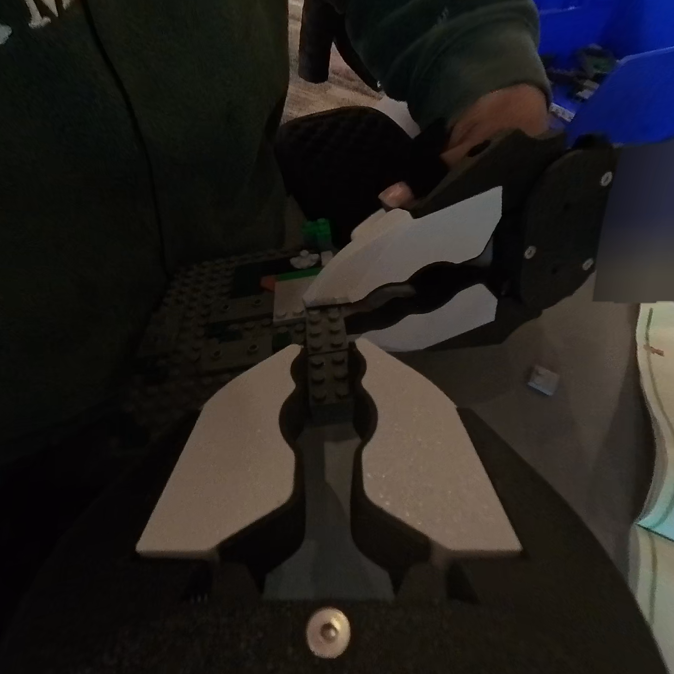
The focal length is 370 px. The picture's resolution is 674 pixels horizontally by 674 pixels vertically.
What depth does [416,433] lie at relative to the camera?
0.086 metres

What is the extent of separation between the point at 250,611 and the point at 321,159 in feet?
1.164

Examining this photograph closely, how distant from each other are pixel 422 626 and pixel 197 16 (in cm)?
23.8

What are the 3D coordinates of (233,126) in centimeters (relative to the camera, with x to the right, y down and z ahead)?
(-5.6, -11.0, 20.9)

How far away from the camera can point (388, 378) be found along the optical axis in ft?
0.348

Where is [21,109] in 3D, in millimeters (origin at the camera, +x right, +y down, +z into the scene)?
(-114, -81, 140)

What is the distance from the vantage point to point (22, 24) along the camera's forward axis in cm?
13.4

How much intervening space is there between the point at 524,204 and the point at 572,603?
0.506 ft

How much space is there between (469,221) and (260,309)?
97mm

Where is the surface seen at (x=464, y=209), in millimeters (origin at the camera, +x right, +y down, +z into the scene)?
(51, -50, 157)

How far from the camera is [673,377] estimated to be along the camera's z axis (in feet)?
0.842

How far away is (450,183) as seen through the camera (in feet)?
0.491

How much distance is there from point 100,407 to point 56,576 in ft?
0.528

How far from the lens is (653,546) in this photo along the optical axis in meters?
0.191

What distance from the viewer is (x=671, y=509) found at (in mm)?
192

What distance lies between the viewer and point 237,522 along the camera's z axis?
64mm

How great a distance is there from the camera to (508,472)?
0.249ft
